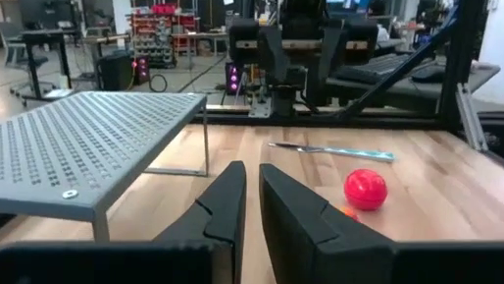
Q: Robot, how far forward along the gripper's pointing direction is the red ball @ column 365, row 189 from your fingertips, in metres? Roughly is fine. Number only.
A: 0.21
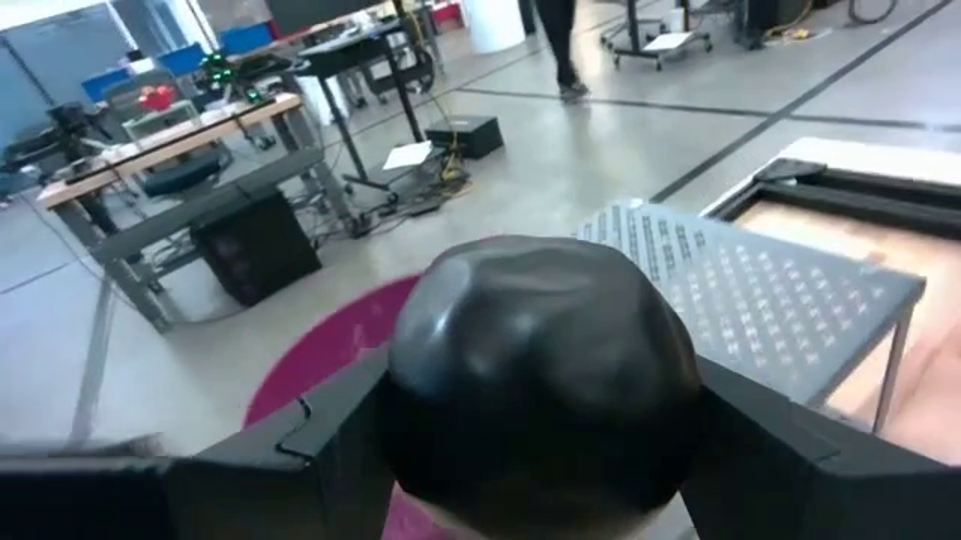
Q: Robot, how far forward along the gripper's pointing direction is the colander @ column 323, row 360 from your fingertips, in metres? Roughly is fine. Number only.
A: 0.13
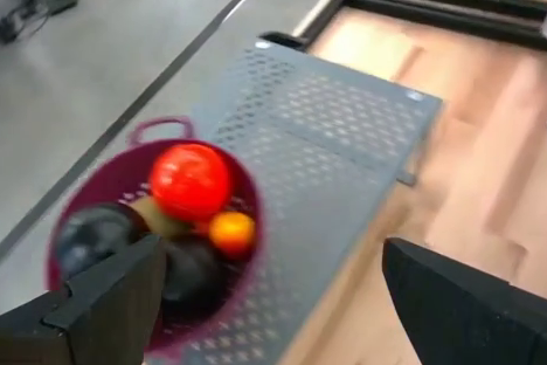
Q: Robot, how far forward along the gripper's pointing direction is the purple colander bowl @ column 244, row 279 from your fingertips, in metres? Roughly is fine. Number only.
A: 0.10
